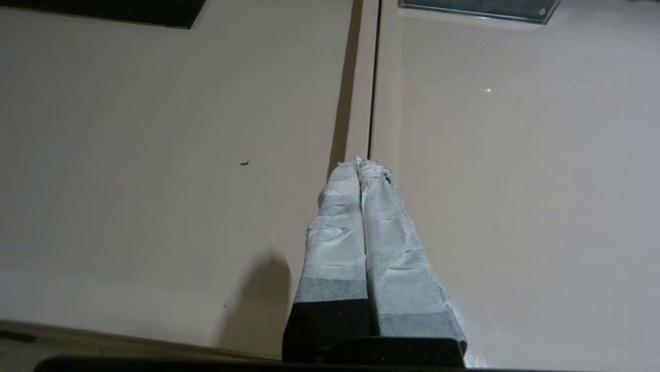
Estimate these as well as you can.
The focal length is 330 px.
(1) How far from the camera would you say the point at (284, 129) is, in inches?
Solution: Around 9.4 in
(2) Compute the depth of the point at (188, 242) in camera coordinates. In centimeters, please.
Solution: Around 19.7 cm
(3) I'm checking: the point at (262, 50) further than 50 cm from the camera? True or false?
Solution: False
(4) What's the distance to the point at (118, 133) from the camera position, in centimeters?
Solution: Around 23.1 cm
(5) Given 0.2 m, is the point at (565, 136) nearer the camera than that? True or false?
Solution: False
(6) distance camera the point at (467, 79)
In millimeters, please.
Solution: Around 274 mm
